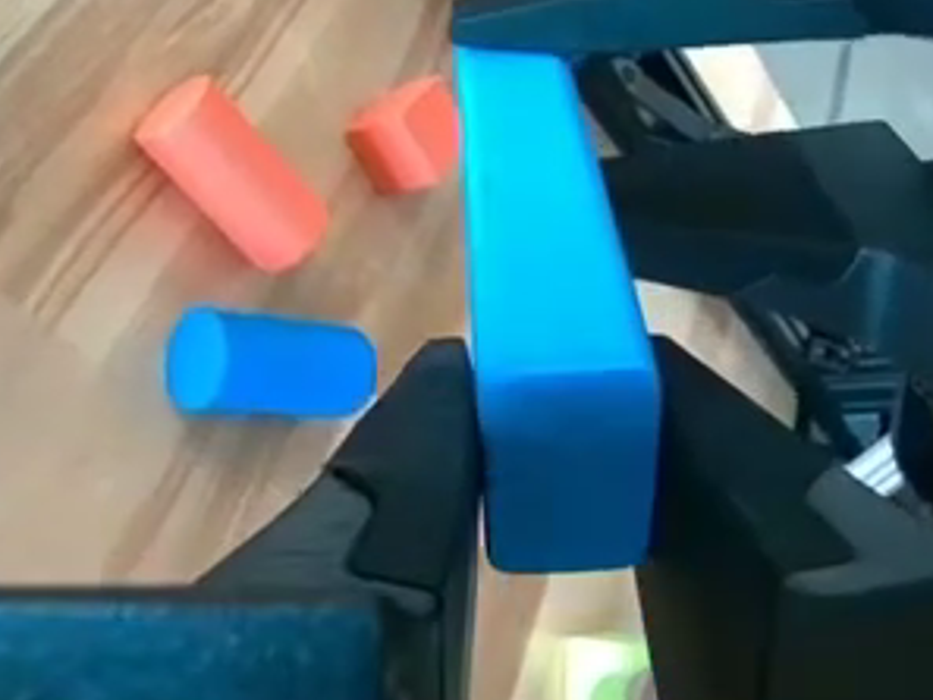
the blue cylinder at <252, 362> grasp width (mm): 29
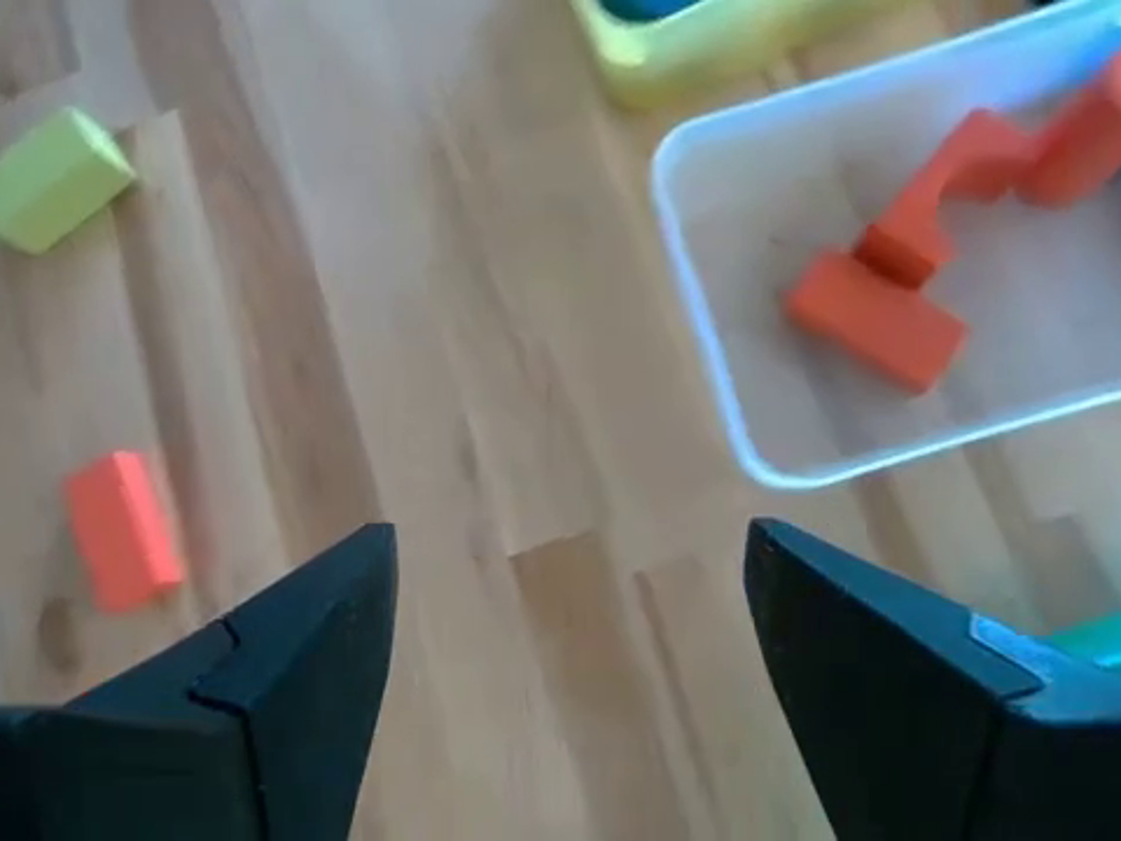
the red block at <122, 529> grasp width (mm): 36
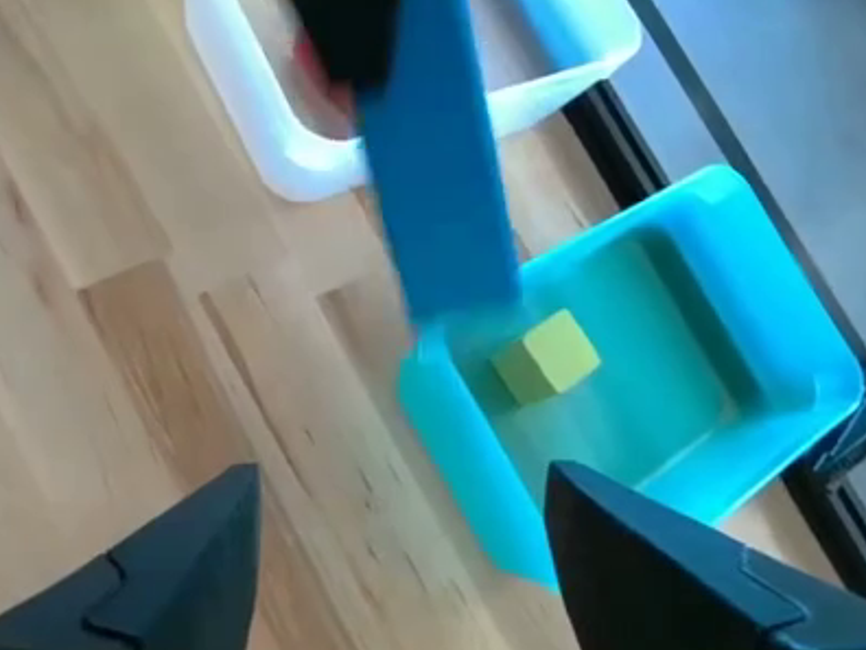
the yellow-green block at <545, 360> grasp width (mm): 30
